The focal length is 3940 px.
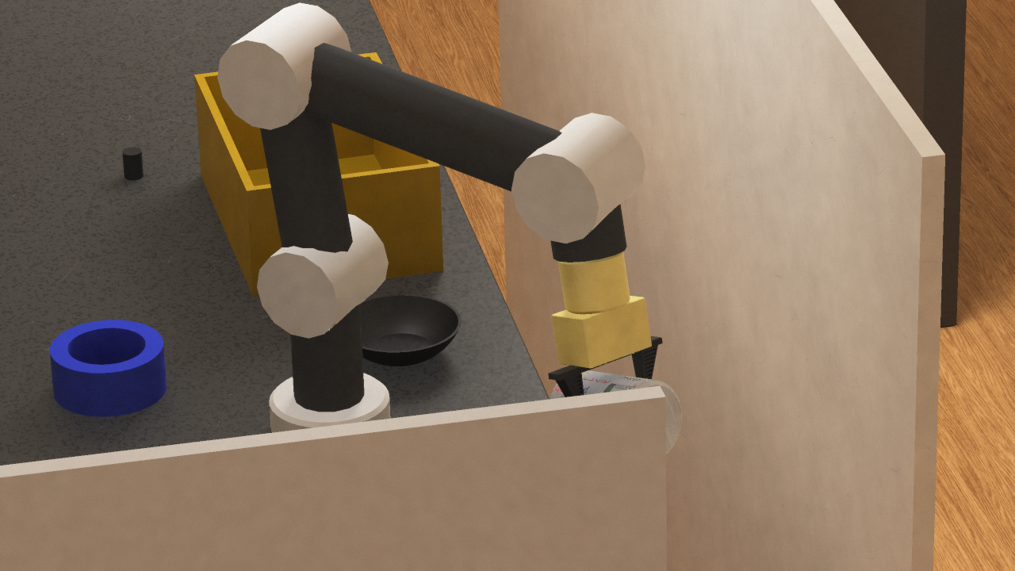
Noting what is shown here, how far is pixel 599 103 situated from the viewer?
4.59m

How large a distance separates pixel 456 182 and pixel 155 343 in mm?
2357

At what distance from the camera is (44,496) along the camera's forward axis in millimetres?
3254

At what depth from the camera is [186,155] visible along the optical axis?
170.63 inches

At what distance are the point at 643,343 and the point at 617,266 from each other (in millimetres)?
83

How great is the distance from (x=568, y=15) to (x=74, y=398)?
111.6cm

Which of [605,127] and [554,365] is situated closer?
[605,127]

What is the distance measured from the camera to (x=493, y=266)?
19.379 feet

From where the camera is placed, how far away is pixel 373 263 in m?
3.70

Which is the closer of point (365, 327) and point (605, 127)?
point (605, 127)

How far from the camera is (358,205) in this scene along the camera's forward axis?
13.157 ft

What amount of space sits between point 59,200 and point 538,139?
866mm

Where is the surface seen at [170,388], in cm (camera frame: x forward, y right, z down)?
(385.5, -32.9, 10.1)

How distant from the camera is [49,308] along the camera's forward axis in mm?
4014

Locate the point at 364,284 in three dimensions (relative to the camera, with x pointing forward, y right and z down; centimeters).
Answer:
(368.8, -13.4, -0.1)

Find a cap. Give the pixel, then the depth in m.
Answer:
(132,163), 4.270 m

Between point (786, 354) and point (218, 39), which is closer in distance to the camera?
point (786, 354)

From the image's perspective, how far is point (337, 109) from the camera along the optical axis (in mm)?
3581
